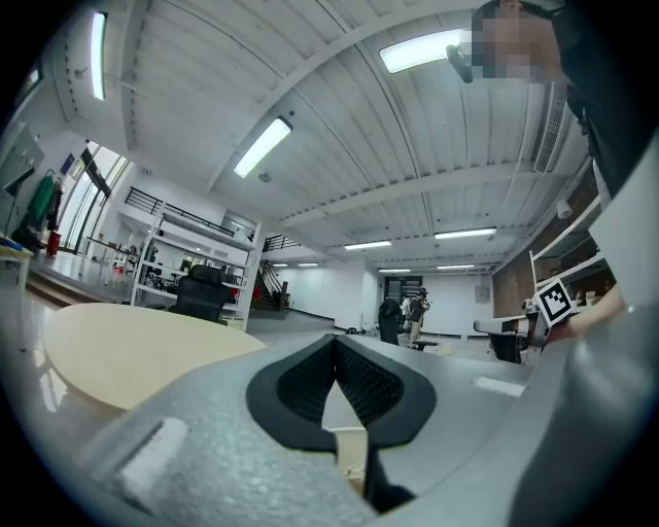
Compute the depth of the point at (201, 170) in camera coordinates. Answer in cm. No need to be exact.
The camera is 207 cm from the point at (201, 170).
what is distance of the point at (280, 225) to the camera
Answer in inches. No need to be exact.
Around 149 in.
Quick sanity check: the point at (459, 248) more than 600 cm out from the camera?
no
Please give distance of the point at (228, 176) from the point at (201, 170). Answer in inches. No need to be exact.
21 in
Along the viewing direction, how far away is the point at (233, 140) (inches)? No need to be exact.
Looks like 62 in.
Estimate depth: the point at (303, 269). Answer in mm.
It's 6340 mm away.
